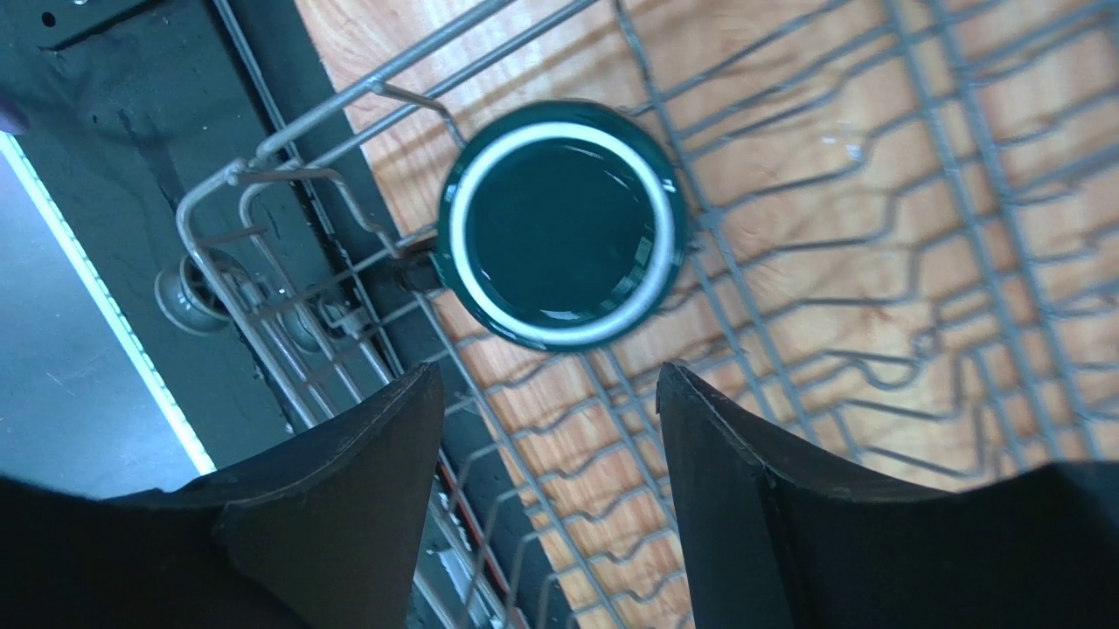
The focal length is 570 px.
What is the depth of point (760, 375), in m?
0.285
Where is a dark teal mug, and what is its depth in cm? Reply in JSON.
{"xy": [557, 247], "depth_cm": 17.9}
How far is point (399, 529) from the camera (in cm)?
10.8
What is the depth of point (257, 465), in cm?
8.2
